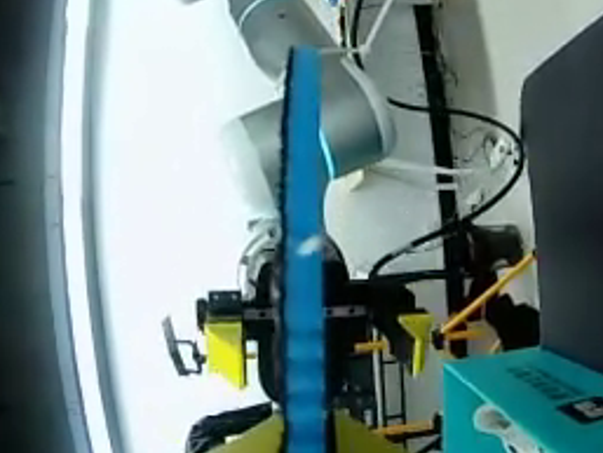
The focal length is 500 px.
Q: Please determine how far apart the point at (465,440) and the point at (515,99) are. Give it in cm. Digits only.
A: 197.6
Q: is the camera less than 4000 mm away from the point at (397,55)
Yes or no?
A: Yes.
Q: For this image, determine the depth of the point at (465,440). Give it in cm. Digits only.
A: 66.3
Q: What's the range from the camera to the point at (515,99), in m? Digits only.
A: 2.207
